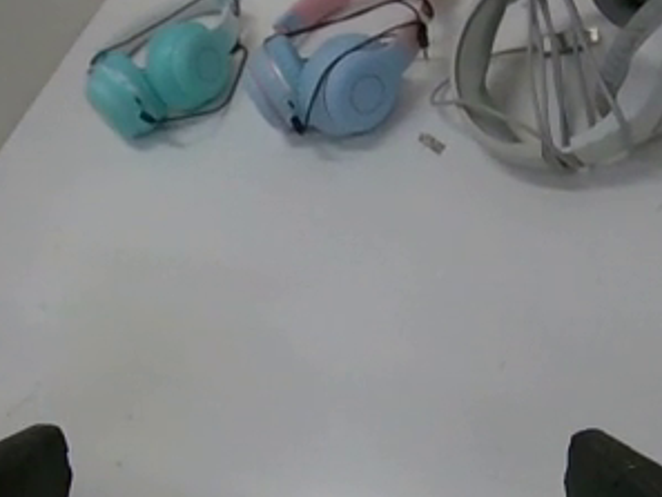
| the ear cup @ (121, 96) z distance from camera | 84.8 cm |
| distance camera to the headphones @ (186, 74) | 84.0 cm |
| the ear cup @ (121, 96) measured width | 5.8 cm |
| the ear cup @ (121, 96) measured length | 8.6 cm |
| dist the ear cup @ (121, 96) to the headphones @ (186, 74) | 6.8 cm |
